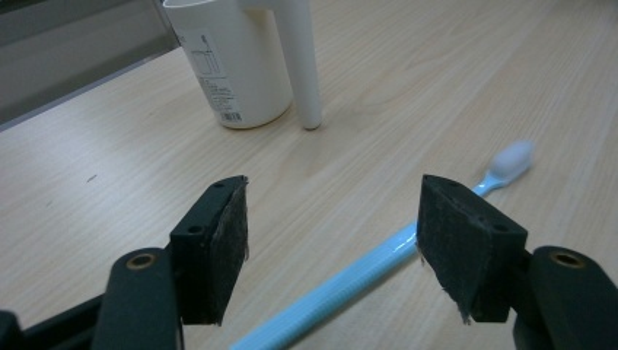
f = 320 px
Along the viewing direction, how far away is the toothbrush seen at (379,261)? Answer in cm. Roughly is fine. 15 cm
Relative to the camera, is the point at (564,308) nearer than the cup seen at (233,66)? Yes
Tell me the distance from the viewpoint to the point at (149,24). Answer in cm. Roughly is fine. 143 cm
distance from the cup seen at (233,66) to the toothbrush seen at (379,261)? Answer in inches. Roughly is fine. 6 in
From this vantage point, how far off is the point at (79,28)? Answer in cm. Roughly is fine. 125 cm
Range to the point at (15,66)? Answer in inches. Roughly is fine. 45 in
